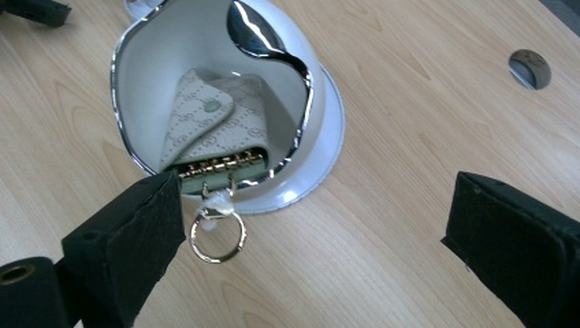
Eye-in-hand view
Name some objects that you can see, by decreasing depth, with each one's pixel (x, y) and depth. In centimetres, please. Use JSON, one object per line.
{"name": "white chrome-rimmed container", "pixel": [304, 114], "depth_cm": 16.3}
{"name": "black plastic part", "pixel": [527, 252], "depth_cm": 7.4}
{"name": "black plastic part", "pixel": [121, 253], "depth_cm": 7.0}

